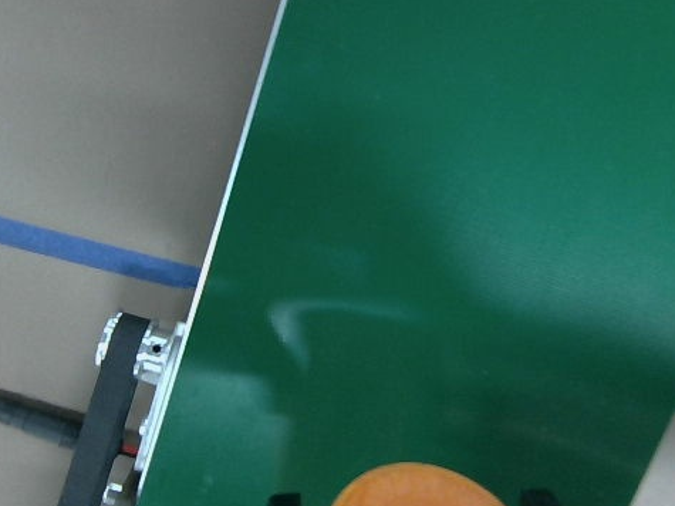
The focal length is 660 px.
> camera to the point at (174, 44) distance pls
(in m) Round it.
0.24
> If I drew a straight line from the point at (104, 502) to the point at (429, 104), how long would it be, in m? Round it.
0.16
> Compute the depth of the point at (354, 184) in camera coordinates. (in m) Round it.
0.18
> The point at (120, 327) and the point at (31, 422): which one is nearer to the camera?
point at (120, 327)
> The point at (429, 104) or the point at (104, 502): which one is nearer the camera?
point at (429, 104)
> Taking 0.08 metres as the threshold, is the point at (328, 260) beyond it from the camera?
yes
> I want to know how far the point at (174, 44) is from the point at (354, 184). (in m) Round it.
0.10
